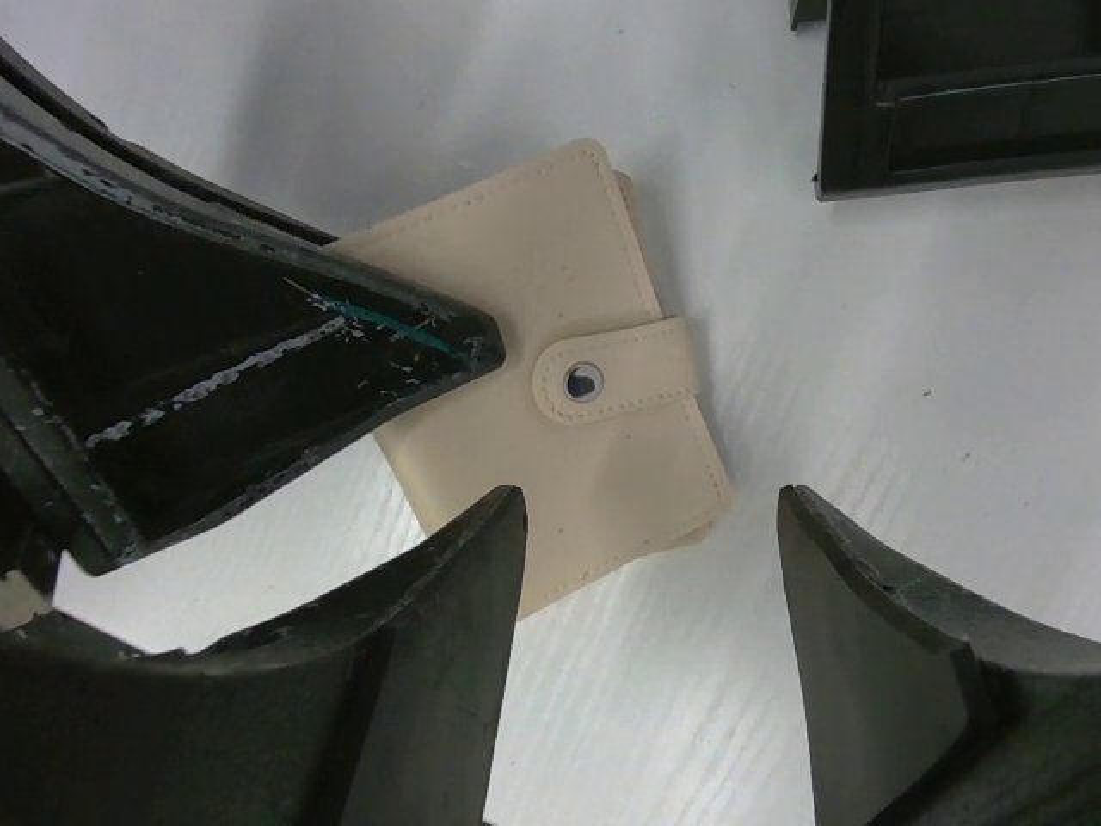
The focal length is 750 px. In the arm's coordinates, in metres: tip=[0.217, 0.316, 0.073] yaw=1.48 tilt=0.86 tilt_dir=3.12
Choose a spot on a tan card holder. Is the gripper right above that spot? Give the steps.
Tan card holder: at (577, 425)
Where the gripper would land: (664, 475)
Gap right in the image: about -0.020 m
Gap up in the image: about 0.014 m
Image right, in the arm's axes = (cos(yaw), sin(yaw)) = (cos(1.48), sin(1.48)) = (0.091, 0.996)
Image up, in the arm's axes = (-sin(yaw), cos(yaw)) = (-0.996, 0.091)
Move = gap right * image right + gap up * image up = -0.020 * (0.091, 0.996) + 0.014 * (-0.996, 0.091) = (-0.016, -0.019) m
Target = tip + move = (0.217, 0.316) + (-0.016, -0.019) = (0.201, 0.297) m
Distance to move = sqrt((-0.016)^2 + (-0.019)^2) = 0.025 m
Lined up (within 0.02 m)? 0.025 >= 0.02, so no
